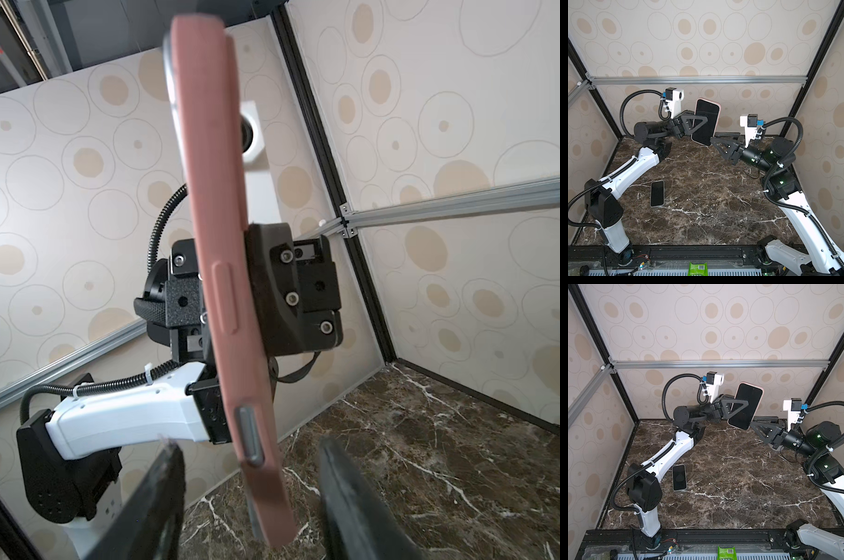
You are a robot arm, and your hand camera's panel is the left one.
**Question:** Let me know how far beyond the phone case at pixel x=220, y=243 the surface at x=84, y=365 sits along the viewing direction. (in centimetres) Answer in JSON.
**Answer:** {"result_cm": 59.2}

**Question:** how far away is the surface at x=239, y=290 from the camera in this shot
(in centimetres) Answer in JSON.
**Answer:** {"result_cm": 7.4}

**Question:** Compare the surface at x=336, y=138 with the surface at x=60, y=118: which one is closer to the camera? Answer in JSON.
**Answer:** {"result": "surface at x=60, y=118"}

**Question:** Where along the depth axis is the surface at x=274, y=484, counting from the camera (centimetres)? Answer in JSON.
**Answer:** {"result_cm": 9.5}

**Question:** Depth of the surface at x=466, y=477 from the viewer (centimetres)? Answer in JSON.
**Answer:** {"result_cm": 59.3}

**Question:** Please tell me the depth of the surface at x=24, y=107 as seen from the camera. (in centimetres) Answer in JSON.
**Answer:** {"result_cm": 58.1}

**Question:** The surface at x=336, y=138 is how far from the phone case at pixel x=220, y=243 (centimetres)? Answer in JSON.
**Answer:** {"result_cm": 83.2}

